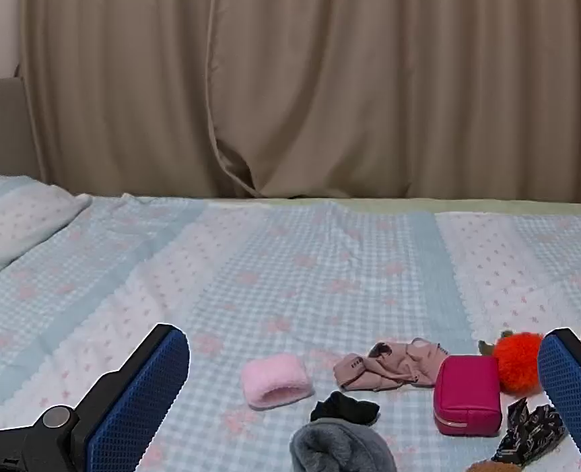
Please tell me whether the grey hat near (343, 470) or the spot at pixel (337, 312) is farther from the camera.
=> I'd go with the spot at pixel (337, 312).
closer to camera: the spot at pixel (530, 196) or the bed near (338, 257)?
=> The bed near (338, 257) is closer.
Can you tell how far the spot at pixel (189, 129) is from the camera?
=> Estimated at 116.6 centimeters.
